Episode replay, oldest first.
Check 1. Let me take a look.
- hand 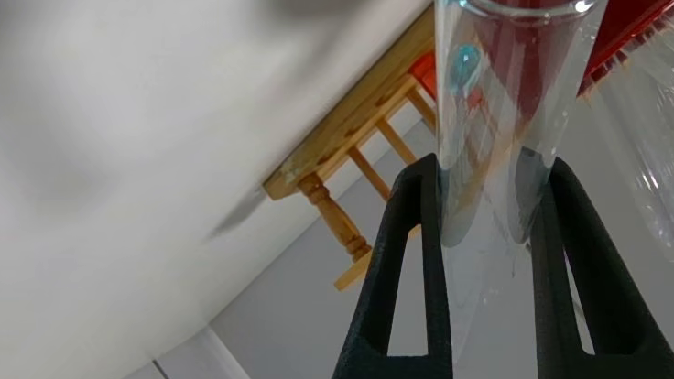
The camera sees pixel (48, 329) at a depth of 0.36 m.
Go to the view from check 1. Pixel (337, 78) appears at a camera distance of 0.32 m.
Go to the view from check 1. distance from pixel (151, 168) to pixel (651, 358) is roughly 0.22 m
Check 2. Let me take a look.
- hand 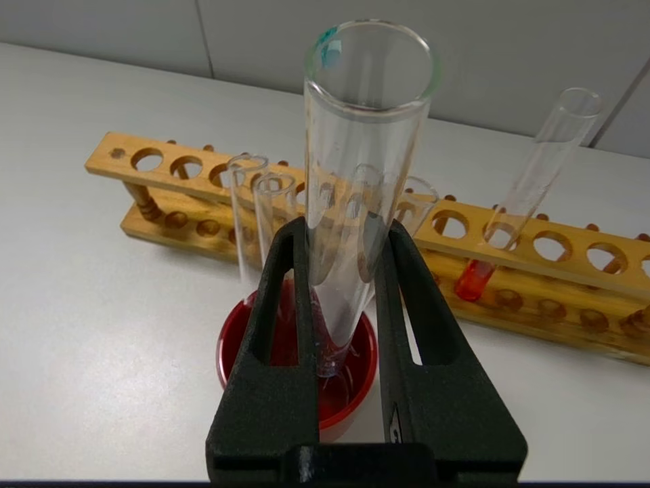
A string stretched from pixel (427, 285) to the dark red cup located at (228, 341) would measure 0.14 m.
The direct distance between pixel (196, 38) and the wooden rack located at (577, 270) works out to 0.42 m.
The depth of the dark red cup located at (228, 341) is 0.23 m.
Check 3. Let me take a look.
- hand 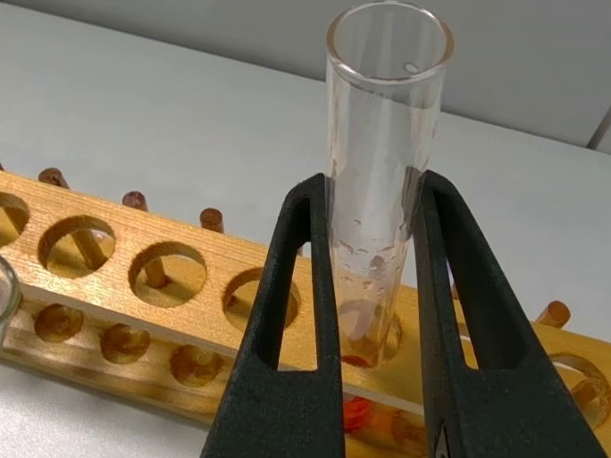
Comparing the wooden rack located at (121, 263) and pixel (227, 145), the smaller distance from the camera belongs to the wooden rack located at (121, 263).
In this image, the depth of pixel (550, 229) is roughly 0.30 m.
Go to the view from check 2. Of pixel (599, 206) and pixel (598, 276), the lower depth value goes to pixel (598, 276).
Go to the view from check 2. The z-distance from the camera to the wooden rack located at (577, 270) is 0.26 m.
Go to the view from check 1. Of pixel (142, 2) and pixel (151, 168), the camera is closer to pixel (142, 2).
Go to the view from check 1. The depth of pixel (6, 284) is 0.27 m.
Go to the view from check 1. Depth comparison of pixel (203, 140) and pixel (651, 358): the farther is pixel (203, 140).
